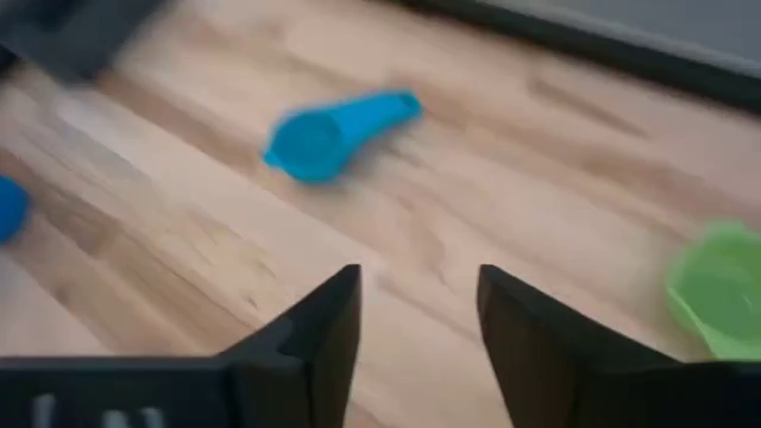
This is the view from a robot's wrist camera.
How much do the fingers need to go left or right to get in line with the green cup at pixel (715, 278) (centimeters)? Format: JSON Use signs: + is right. Answer: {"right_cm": 19.5}
Distance from the jaw tips to the blue cup at pixel (324, 132) along the approach axis (centimeters)? Format: JSON Answer: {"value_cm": 23.0}
From the camera, how far is the green cup at pixel (715, 278) (centimeters)? Format: JSON Answer: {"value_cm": 24.1}
Am I to the right of the blue cup at pixel (324, 132), meaning I should slide left? Format: JSON Answer: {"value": true}
